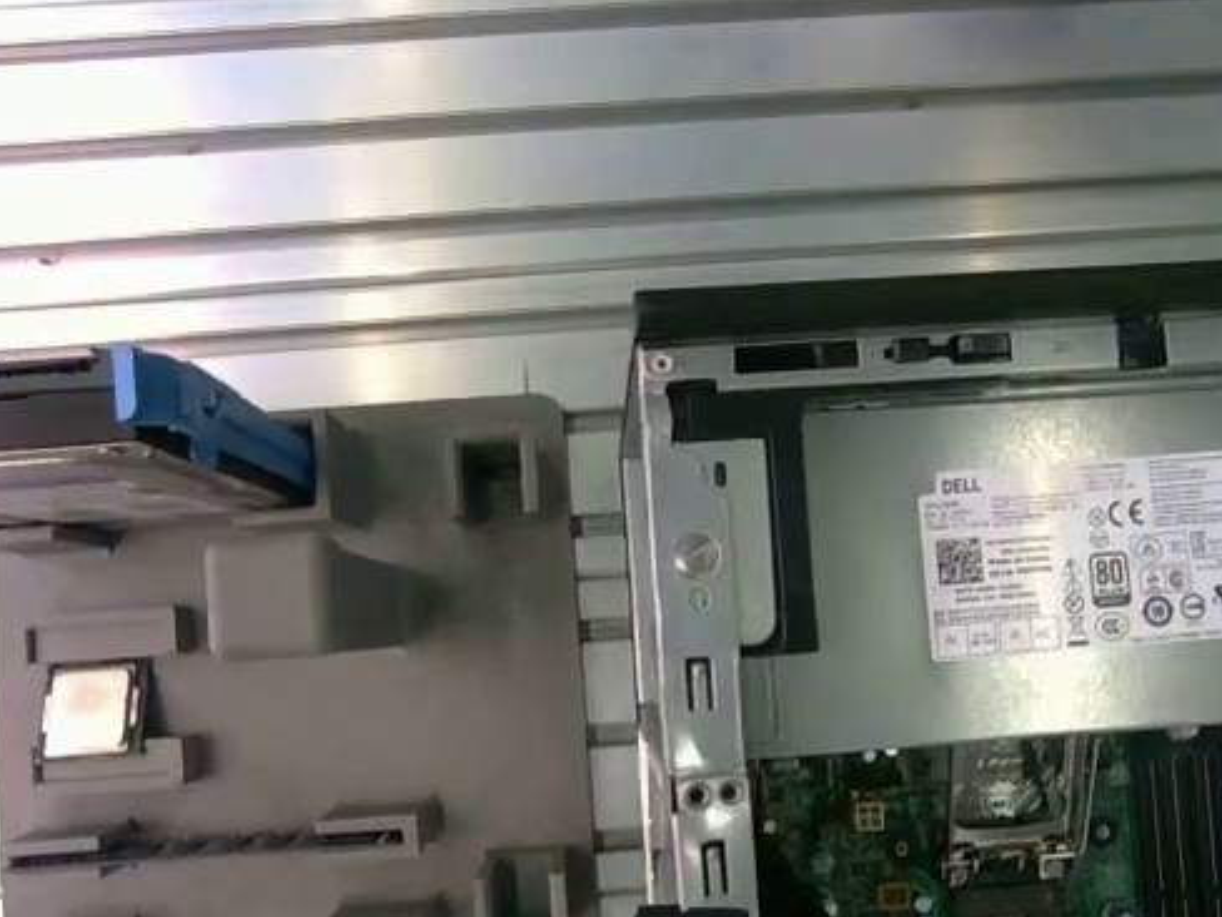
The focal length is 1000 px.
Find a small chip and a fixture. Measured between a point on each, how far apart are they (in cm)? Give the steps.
Small chip: at (91, 712), depth ≈ 35.4 cm
Fixture: at (331, 712), depth ≈ 36.5 cm
Offset in the image plane ≈ 8.4 cm
Depth offset = 36.5 − 35.4 = 1.1 cm
Total distance = √(offset in the image plane² + depth offset²) = √(8.4² + 1.1²) = 8.5 cm
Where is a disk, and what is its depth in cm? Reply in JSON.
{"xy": [56, 437], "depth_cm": 22.1}
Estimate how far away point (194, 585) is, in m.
0.366
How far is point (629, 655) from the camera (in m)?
0.376
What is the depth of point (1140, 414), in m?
0.223
